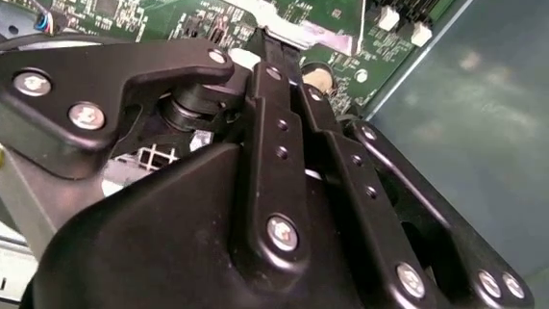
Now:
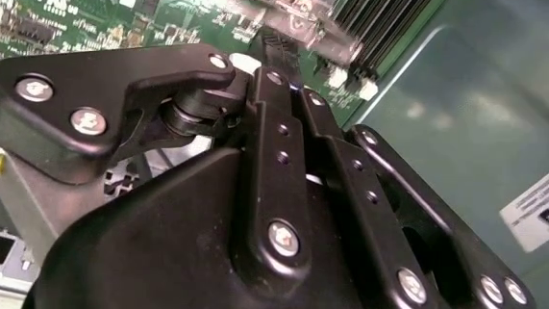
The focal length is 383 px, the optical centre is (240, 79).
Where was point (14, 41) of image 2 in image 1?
out of view
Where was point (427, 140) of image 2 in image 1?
[495, 80]
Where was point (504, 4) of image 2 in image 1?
out of view
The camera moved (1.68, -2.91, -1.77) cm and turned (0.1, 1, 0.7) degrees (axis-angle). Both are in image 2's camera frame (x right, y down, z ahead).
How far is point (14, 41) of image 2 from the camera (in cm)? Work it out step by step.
In image 1: out of view, so can't triangulate
Estimated depth: about 20.9 cm
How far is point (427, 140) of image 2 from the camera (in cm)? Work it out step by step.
In image 1: (495, 80)
Lens distortion: small
Corrected for the turn = (495, 80) rotated by (-0.1, -1, -0.7) degrees = (485, 78)
Shift in y = 78 - 140 = -62 px
Pixels from centre = 78 - 79 = -1 px
Depth = (focal length * move down - pixels from centre * move ahead) / shift = (383 * (-2.91) - (-1) * (-1.77)) / (-62) = (-1114.53 - 1.77) / (-62) = -1116.3 / (-62) = 18.0 cm
